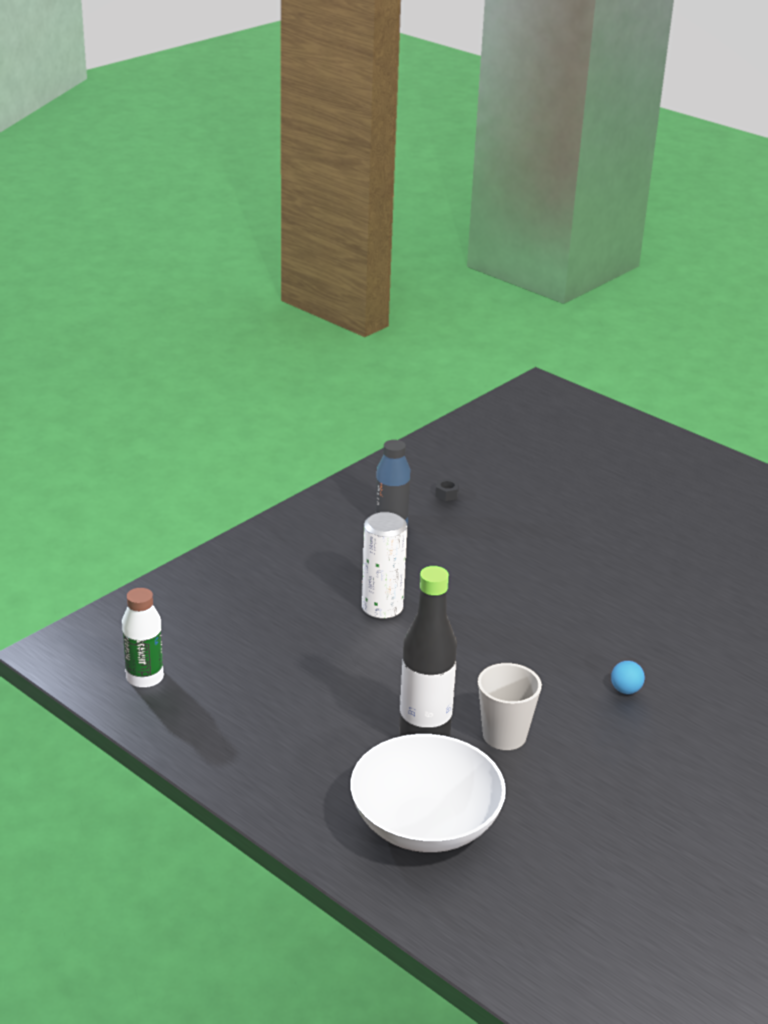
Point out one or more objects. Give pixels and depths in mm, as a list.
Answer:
- cup (507, 704): 1755 mm
- can (384, 565): 1961 mm

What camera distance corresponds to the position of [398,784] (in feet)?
5.687

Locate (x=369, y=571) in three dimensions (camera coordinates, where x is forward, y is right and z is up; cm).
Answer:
(197.5, -1.8, -7.5)

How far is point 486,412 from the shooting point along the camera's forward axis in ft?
8.142

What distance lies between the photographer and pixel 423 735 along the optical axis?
174.2 cm

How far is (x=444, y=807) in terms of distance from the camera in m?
1.715

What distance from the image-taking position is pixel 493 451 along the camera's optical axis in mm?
2379

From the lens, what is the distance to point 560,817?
67.48 inches

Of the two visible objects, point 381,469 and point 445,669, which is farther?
point 381,469

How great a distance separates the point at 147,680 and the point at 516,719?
44.8 cm

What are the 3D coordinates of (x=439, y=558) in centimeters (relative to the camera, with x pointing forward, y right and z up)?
(213.1, 7.6, -6.4)

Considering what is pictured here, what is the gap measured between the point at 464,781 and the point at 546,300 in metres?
3.432

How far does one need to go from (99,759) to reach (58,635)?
1.205m

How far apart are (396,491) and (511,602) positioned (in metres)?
0.231

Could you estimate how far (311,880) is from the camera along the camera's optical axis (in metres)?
1.623

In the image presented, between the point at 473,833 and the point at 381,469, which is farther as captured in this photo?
the point at 381,469

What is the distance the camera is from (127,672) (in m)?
1.879

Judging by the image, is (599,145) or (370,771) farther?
(599,145)
